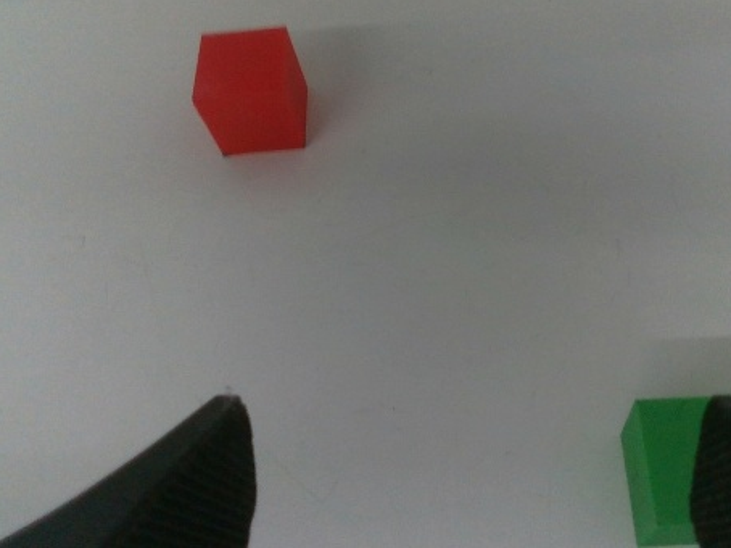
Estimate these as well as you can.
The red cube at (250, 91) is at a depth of 0.403 m.
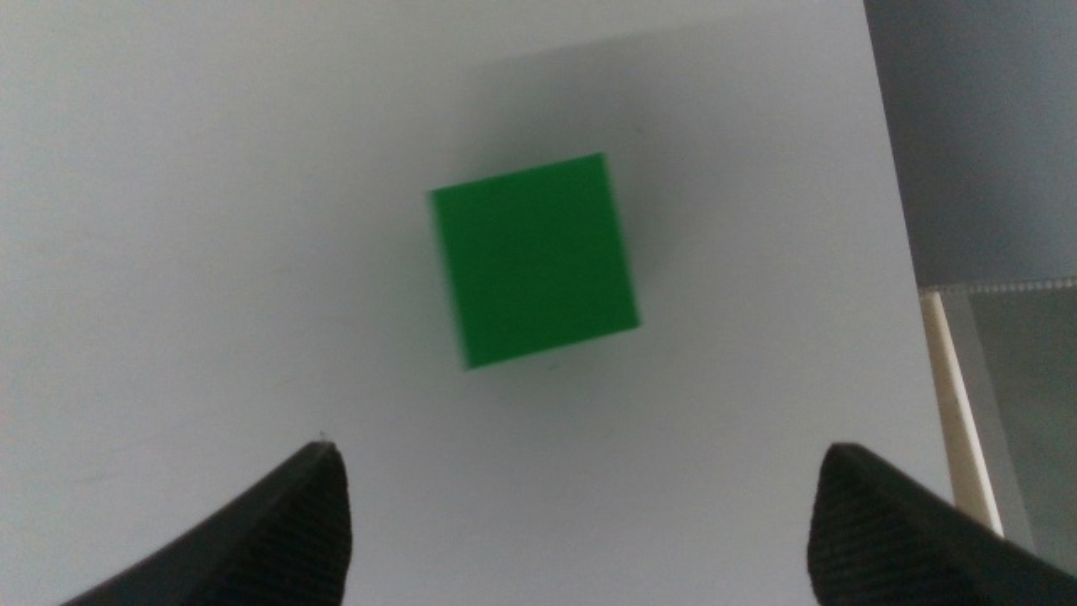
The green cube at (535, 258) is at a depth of 0.204 m.
